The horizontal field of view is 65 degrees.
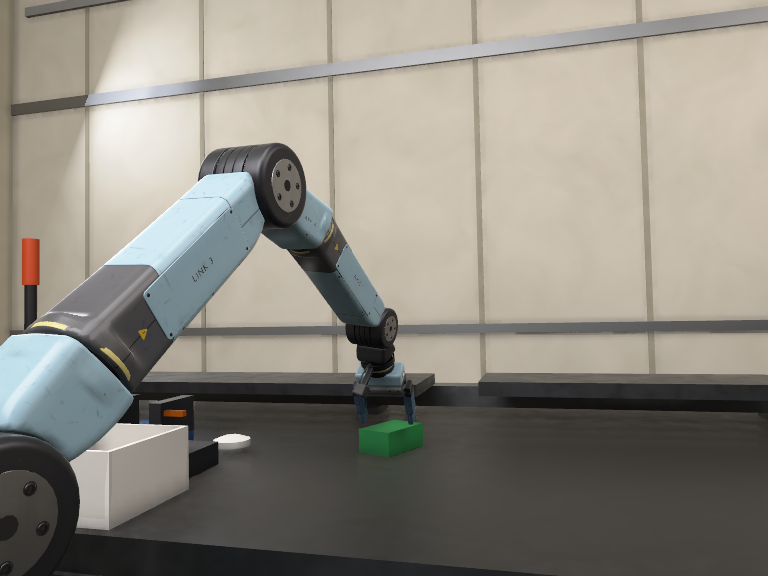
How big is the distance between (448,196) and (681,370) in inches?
48.61

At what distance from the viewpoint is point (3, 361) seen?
52.3 cm

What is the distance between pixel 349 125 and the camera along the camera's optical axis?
2880mm

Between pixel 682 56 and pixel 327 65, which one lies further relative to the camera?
pixel 327 65

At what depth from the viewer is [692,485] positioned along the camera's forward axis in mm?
1010

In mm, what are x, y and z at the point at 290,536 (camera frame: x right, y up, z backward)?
(-127, -338, -815)

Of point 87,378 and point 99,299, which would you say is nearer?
point 87,378

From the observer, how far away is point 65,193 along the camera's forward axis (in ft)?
10.766

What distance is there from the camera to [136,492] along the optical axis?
91.2 cm

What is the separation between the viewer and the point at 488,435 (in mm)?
1443

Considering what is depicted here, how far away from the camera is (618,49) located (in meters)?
2.582

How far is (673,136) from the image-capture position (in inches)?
99.04

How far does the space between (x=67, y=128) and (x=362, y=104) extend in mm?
1691

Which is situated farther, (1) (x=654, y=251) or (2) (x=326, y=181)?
(2) (x=326, y=181)

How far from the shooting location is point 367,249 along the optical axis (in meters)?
2.836

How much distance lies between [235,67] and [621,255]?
2080mm

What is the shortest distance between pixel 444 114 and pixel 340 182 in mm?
581

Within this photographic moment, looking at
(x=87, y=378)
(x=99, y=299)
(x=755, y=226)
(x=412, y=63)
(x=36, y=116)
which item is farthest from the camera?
(x=36, y=116)

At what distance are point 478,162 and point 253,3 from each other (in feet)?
4.690

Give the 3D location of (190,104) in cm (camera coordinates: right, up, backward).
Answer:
(-100.2, 95.0, -310.3)

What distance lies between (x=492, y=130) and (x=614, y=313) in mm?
969

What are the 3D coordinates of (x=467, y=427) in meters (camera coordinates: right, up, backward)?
(0.216, -0.360, -1.547)

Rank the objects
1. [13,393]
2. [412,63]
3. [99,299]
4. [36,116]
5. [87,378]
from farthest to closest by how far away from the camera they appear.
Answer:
[36,116]
[412,63]
[99,299]
[87,378]
[13,393]
